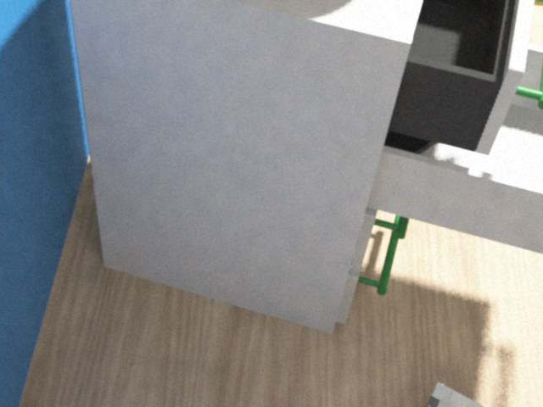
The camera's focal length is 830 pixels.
1. How far is point (125, 209) from me, looking through this camera? Reply in plain English.
Around 92.1 cm.
2. which is deeper point (208, 304) or point (478, 8)
Reply in plain English.
Probably point (208, 304).
3. Roughly how far is point (478, 8) from point (208, 304) in the actual scene? Reply in plain English.
That's roughly 45.6 cm.
